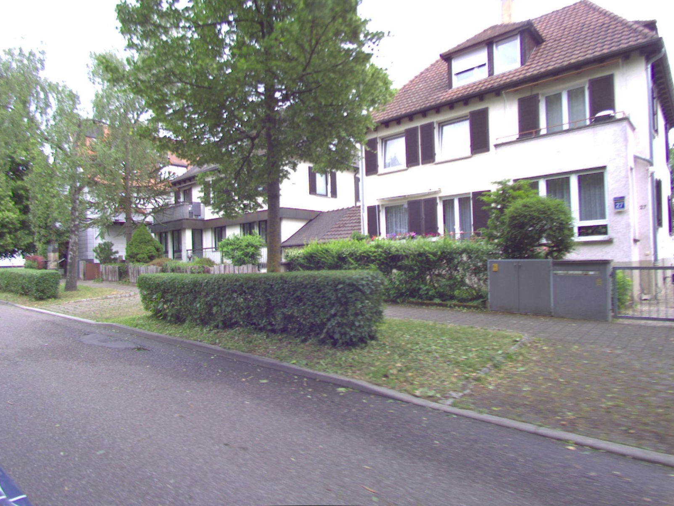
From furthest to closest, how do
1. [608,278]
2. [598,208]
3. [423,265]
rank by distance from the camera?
[598,208], [423,265], [608,278]

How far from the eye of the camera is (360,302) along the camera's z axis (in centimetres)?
575

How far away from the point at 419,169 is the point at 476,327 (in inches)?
386

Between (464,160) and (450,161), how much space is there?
501 mm

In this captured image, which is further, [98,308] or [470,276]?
[98,308]

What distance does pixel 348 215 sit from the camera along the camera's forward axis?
21.4 metres

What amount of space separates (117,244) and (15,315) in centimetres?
2035

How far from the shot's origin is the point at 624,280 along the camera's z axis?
8.89 meters

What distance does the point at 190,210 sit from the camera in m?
26.6

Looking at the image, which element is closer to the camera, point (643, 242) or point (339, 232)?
point (643, 242)

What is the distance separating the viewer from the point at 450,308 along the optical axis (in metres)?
10.00

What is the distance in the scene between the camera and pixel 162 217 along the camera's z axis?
24834 millimetres

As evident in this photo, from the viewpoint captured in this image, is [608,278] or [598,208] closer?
[608,278]

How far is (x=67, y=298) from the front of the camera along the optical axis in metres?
15.2

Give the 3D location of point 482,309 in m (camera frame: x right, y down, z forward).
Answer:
(3.23, 1.22, 9.52)

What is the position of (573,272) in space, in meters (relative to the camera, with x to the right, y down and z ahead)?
(4.57, 0.37, 8.36)

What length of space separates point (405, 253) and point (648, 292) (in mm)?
4916

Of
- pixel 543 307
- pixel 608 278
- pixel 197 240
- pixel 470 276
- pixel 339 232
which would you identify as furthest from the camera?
pixel 197 240

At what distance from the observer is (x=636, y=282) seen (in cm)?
875

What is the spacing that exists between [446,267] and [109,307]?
1025 cm

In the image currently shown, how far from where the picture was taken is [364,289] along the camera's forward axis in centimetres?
569

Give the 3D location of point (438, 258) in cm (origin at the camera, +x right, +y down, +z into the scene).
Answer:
(244, 14, 1031)

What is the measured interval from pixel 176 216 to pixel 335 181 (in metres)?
10.1
